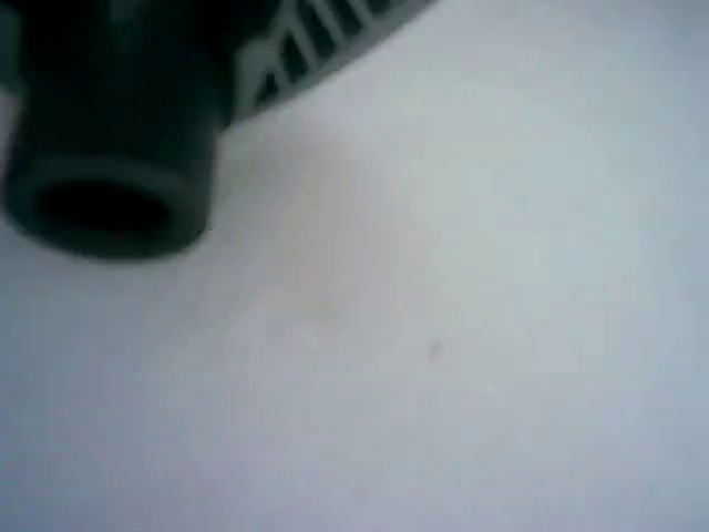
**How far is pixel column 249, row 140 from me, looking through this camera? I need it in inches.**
Looks like 5.2 in.

